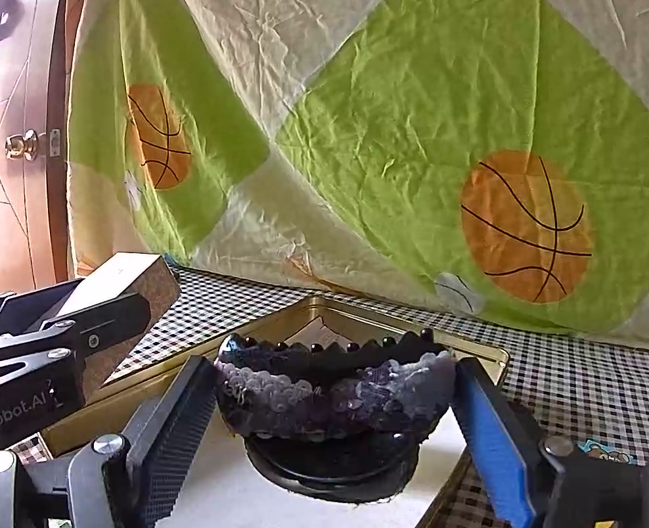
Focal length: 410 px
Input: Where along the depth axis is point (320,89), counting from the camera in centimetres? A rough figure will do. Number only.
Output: 43
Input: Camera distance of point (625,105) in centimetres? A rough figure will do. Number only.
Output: 31
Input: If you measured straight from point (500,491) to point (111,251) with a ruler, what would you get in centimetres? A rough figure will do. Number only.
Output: 75
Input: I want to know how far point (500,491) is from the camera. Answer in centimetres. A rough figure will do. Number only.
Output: 7
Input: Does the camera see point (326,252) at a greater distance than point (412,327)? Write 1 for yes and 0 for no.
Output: 1
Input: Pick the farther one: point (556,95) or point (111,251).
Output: point (111,251)
